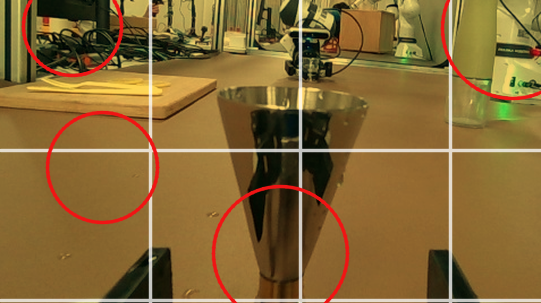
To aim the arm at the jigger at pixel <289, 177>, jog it 0.000m left and 0.042m up.
